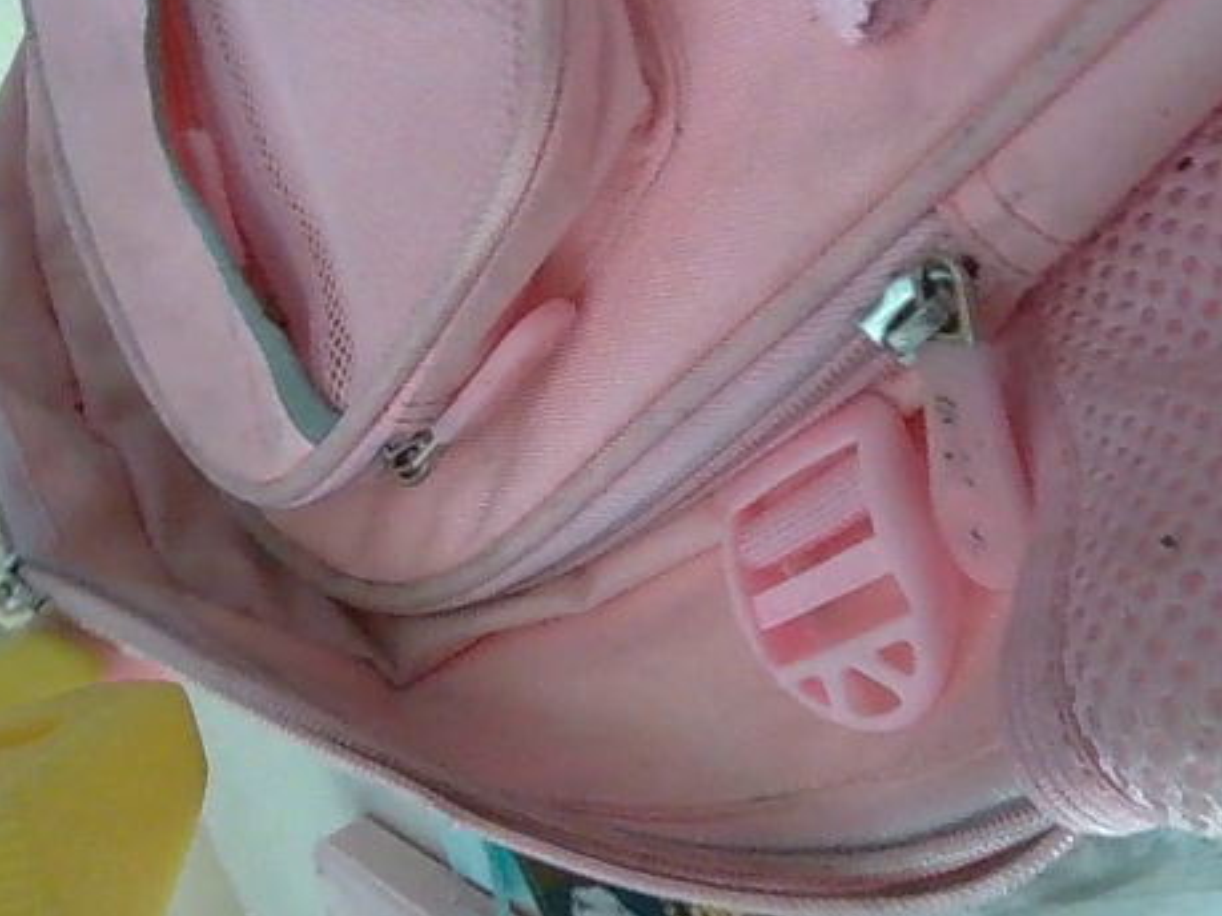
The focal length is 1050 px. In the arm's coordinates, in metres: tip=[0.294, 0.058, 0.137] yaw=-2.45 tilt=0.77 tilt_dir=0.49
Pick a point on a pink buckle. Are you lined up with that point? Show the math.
Pink buckle: pixel (815, 616)
Going straight down, the gripper lands at: (944, 583)
Gap right in the image ≈ -0.016 m
Gap up in the image ≈ -0.010 m
Image right, in the arm's axes = (cos(yaw), sin(yaw)) = (cos(-2.45), sin(-2.45)) = (-0.770, -0.638)
Image up, in the arm's axes = (-sin(yaw), cos(yaw)) = (0.638, -0.770)
Move = gap right × image right + gap up × image up = -0.016 × (-0.770, -0.638) + (-0.010) × (0.638, -0.770) = (0.006, 0.018) m
Target = tip + move = (0.294, 0.058) + (0.006, 0.018) = (0.300, 0.076) m
Length of the move = √(0.006² + 0.018²) = 0.019 m
Lined up (within 0.02 m)? 0.019 < 0.02, so yes
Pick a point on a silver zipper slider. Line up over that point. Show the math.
Silver zipper slider: pixel (922, 307)
Going straight down, the gripper lands at: (944, 583)
Gap right in the image ≈ -0.006 m
Gap up in the image ≈ 0.032 m
Image right, in the arm's axes = (cos(yaw), sin(yaw)) = (cos(-2.45), sin(-2.45)) = (-0.770, -0.638)
Image up, in the arm's axes = (-sin(yaw), cos(yaw)) = (0.638, -0.770)
Move = gap right × image right + gap up × image up = -0.006 × (-0.770, -0.638) + 0.032 × (0.638, -0.770) = (0.025, -0.021) m
Target = tip + move = (0.294, 0.058) + (0.025, -0.021) = (0.319, 0.037) m
Length of the move = √(0.025² + (-0.021)²) = 0.033 m
Already lined up (within 0.02 m)? 0.033 ≥ 0.02, so no
